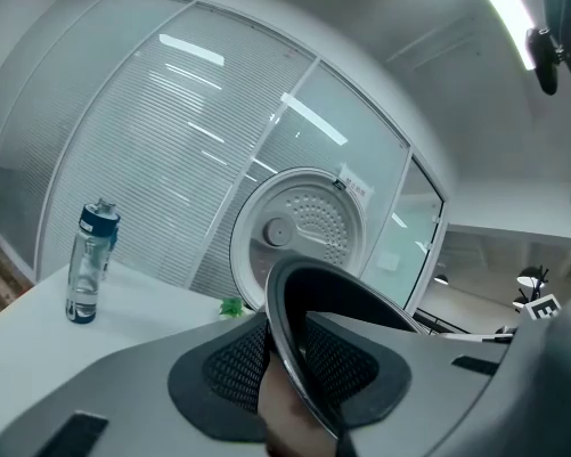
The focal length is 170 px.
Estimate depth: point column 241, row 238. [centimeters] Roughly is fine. 23 centimeters.
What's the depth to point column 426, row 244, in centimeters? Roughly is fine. 164 centimeters.
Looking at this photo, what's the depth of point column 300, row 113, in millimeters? 967 millimeters.
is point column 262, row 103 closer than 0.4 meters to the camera No.
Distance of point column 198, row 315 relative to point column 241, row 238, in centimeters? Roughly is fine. 43 centimeters.
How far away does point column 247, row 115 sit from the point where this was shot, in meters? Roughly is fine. 0.87 meters.
